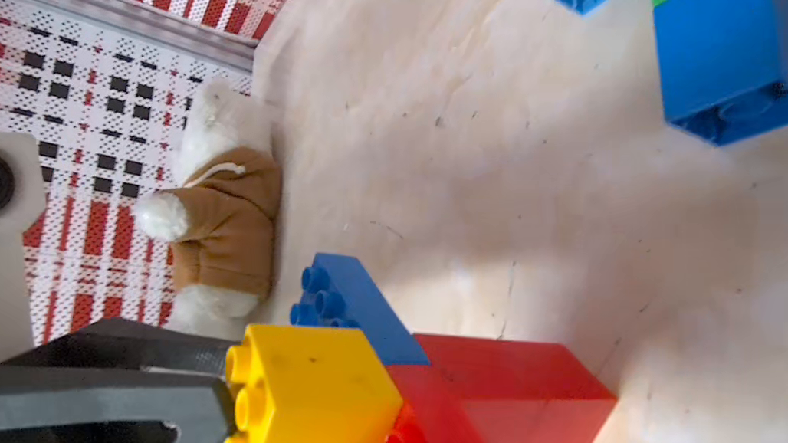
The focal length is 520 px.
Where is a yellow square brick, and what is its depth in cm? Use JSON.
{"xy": [318, 400], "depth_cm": 12.9}
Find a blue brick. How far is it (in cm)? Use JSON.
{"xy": [743, 71], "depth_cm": 14.0}
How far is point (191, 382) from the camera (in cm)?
13.8
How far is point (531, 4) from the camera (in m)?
0.26
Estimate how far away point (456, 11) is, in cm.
32.0
